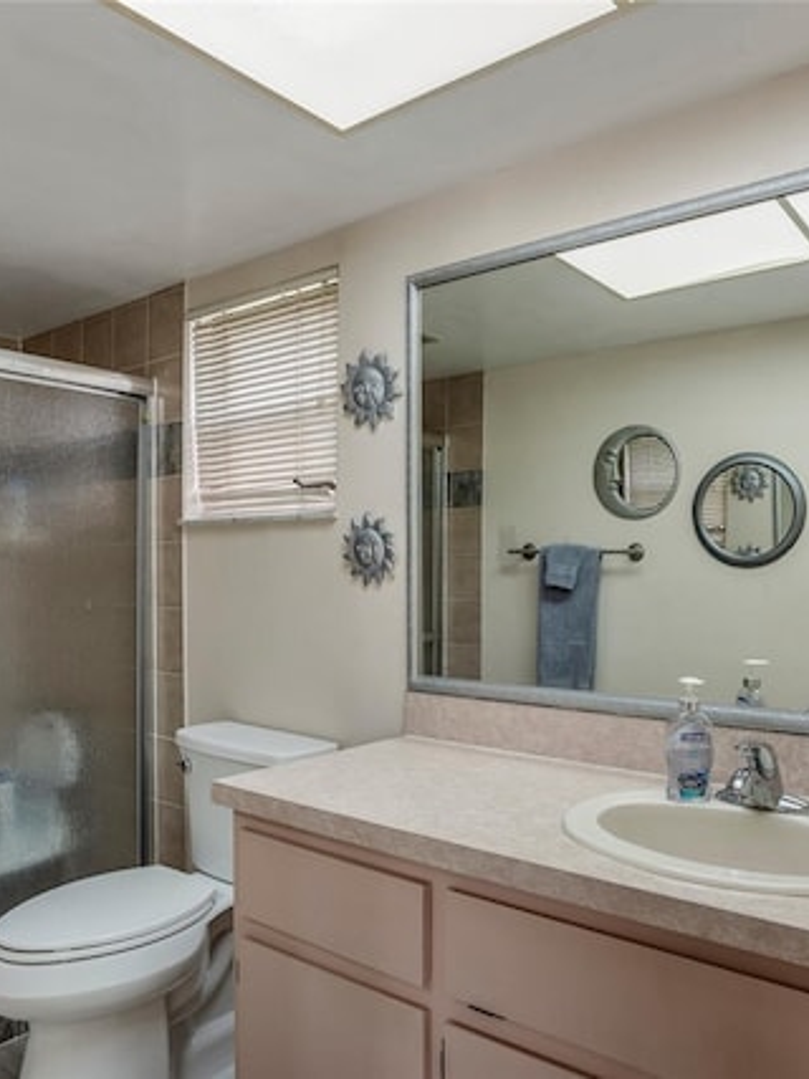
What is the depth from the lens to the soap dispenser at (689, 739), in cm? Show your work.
Edges: (689, 676), (689, 802)
True size parallel to the image plane ≈ 20.9 cm
Size in the image = 802 − 676 = 126 px
Focal length ≈ 800 px
Depth = focal length × true size ÷ size in the image = 800 × 20.9 ÷ 126 = 132.7 cm
